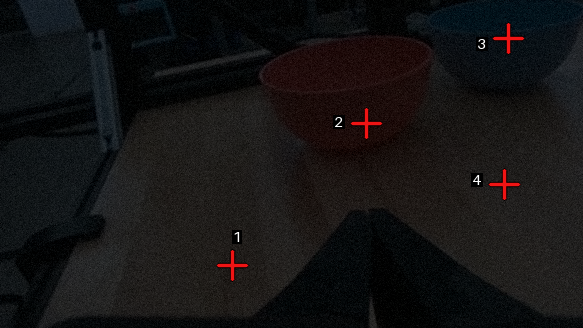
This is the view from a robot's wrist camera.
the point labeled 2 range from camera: 34.0 cm
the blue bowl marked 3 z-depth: 36.3 cm
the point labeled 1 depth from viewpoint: 28.2 cm
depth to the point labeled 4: 29.7 cm
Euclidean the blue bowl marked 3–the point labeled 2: 15.2 cm
